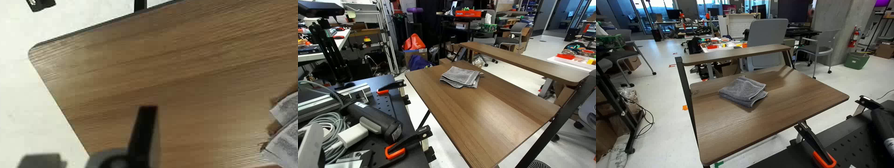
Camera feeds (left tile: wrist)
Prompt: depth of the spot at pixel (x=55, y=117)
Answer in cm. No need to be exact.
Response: 177

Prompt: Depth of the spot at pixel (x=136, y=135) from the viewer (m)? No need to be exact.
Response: 0.13

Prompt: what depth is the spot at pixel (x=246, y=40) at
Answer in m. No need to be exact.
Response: 0.53

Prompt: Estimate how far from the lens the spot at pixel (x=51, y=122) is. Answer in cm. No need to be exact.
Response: 179

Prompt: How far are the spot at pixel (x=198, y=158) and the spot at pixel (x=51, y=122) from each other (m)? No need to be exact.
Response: 1.22

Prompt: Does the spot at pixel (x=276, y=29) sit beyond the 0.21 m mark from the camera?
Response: yes

